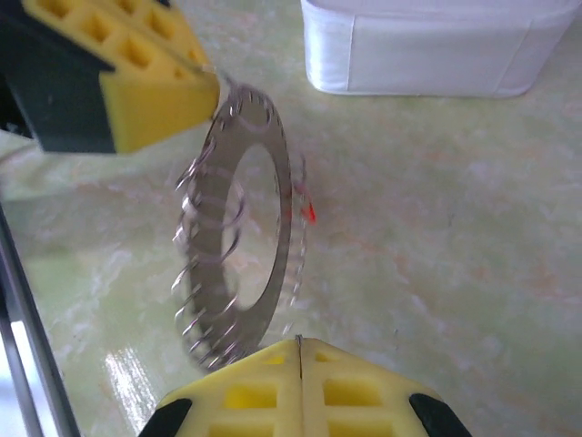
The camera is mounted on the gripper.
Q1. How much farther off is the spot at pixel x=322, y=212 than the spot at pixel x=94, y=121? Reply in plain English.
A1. By about 20.9 centimetres.

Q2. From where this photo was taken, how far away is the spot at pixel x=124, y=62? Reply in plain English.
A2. Close to 10.8 centimetres.

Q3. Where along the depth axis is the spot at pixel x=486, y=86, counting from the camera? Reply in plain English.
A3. Depth: 36.6 centimetres.

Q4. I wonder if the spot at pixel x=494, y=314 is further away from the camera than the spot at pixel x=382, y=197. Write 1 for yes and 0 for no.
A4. 0

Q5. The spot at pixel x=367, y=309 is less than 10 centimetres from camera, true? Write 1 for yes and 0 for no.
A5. 0

